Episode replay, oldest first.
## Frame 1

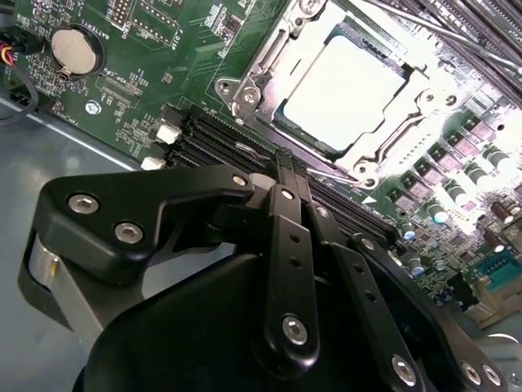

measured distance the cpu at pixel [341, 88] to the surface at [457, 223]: 12 cm
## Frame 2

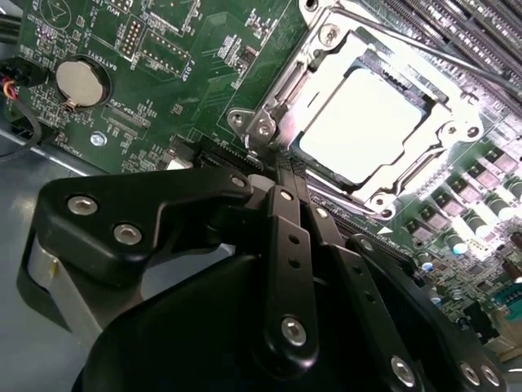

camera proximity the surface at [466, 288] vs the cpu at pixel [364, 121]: the cpu at pixel [364, 121]
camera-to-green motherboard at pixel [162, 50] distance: 14 cm
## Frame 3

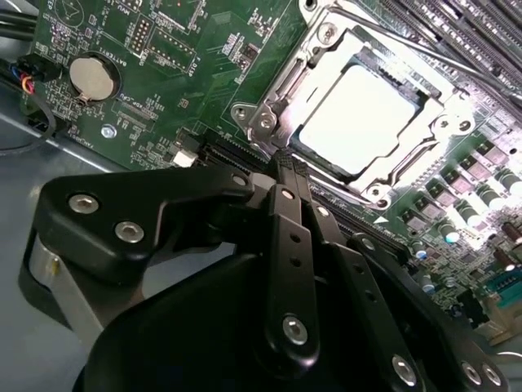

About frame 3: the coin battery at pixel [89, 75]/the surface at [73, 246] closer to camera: the surface at [73, 246]
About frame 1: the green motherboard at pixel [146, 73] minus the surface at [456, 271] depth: -6 cm
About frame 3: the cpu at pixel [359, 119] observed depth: 15 cm
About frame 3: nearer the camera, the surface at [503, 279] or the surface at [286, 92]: the surface at [286, 92]
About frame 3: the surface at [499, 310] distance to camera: 21 cm
